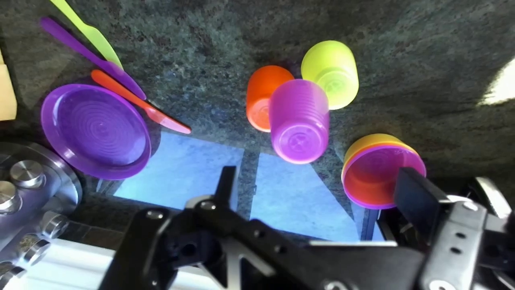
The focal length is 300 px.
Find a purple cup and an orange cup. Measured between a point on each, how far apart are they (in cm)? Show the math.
Purple cup: at (299, 117), depth: about 28.7 cm
Orange cup: at (261, 92), depth: about 37.3 cm
Gap in the image plane: about 5.3 cm
Depth gap = 37.3 - 28.7 = 8.6 cm
Total distance = sqrt(gap in the image plane^2 + depth gap^2) = sqrt(5.3^2 + 8.6^2) = 10.1 cm
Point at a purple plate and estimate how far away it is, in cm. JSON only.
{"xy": [96, 131], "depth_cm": 51.4}
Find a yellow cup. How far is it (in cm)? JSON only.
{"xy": [328, 65], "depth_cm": 35.0}
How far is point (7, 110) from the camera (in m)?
0.491
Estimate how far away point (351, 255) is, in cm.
9.1
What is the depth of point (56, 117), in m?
0.500
